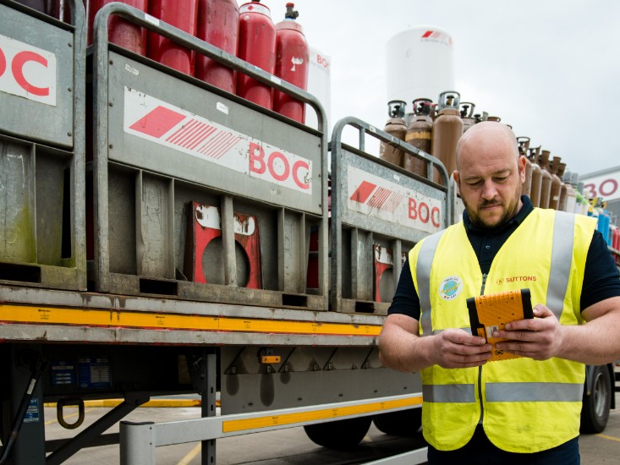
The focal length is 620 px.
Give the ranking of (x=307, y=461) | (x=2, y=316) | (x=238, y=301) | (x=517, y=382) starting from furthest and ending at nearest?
1. (x=307, y=461)
2. (x=238, y=301)
3. (x=2, y=316)
4. (x=517, y=382)

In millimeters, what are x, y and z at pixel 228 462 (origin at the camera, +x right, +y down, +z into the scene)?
(-777, 2206, 5951)

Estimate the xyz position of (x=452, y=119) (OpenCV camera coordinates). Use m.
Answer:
(1.38, -1.10, 6.09)

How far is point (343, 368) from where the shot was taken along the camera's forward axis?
4220 millimetres

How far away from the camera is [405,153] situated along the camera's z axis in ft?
18.6

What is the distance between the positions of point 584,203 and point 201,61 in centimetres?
653

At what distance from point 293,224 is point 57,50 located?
168cm

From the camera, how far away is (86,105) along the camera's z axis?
2.94 m

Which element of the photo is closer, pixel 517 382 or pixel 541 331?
pixel 541 331

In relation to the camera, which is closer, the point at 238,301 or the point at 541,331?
the point at 541,331

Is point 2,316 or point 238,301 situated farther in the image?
point 238,301

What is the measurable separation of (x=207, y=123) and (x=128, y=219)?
678mm

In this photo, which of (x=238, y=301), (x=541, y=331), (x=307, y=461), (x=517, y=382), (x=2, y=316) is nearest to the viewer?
(x=541, y=331)

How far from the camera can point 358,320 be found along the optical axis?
411 centimetres

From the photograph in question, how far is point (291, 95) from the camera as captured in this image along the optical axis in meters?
3.87

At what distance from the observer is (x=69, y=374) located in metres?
2.97

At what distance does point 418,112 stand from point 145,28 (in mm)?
3883

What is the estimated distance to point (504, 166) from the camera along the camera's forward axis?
5.73 feet

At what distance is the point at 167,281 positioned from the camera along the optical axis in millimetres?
2950

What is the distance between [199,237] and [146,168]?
0.46 meters

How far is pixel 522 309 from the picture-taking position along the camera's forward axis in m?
1.38

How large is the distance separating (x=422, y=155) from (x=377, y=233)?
0.99 meters

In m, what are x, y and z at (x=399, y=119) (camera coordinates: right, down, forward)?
(0.92, -1.15, 6.39)
